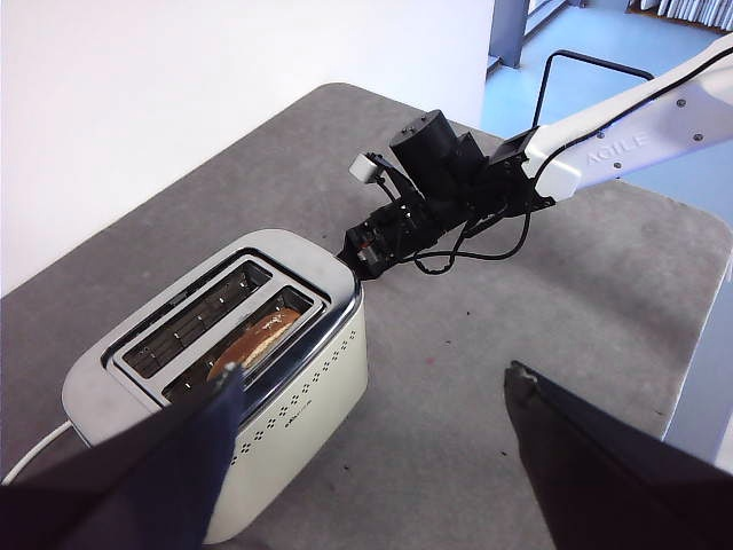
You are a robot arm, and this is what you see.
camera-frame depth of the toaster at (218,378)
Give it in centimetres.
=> Approximately 11.9 centimetres.
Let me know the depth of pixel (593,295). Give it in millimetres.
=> That's 689 millimetres.
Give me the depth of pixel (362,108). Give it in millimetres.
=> Estimated at 1016 millimetres.
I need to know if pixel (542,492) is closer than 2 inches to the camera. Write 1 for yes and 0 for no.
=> 0
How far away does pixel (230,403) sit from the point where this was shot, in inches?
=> I'd say 4.6 inches.
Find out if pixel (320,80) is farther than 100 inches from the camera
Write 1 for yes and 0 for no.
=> 0
